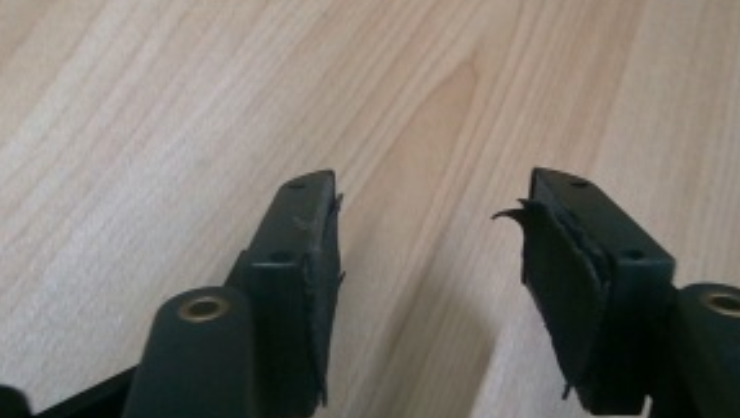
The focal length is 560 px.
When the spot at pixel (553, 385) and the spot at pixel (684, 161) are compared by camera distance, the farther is the spot at pixel (684, 161).
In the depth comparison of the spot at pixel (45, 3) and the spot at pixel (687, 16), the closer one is the spot at pixel (45, 3).
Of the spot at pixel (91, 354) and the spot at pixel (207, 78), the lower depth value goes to the spot at pixel (91, 354).
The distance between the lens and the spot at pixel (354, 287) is 5 in.
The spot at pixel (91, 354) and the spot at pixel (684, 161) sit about 6 in from each other.
